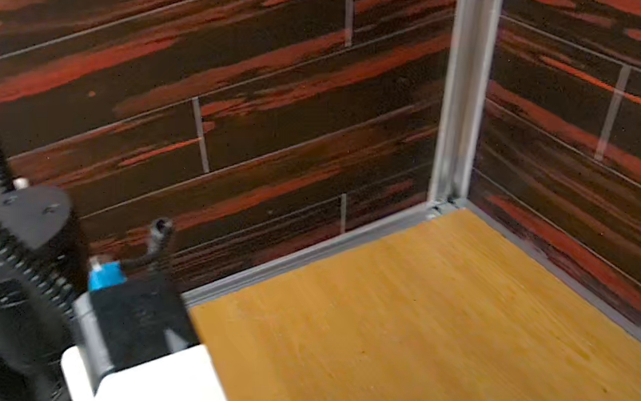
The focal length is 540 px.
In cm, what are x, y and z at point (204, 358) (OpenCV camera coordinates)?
(-3.1, 3.9, 13.7)

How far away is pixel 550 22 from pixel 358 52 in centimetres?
22.5

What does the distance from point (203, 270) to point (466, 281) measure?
392mm

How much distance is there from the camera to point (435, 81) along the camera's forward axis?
93.0cm

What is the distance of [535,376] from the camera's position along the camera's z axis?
0.689 meters

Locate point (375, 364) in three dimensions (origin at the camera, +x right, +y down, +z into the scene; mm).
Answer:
(66, 197, 702)

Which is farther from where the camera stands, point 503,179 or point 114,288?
point 503,179

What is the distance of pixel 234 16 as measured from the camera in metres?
0.715

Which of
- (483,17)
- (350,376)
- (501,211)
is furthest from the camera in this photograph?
(501,211)

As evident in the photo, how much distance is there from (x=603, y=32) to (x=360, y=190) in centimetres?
36.5

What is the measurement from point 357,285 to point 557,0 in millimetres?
395

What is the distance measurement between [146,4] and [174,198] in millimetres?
252

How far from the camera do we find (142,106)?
0.701 metres

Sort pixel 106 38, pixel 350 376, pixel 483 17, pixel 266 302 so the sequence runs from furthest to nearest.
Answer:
pixel 483 17 > pixel 266 302 > pixel 350 376 > pixel 106 38

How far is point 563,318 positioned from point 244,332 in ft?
1.325

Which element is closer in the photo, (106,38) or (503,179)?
(106,38)

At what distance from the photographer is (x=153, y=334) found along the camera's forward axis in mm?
135

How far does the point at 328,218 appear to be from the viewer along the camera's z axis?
3.128 feet

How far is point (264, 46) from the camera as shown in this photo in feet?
2.474

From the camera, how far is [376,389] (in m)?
0.671

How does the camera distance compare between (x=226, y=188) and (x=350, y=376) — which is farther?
(x=226, y=188)

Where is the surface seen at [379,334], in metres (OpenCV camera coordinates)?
(0.074, 0.169, 0.742)

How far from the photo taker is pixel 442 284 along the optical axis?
817 mm
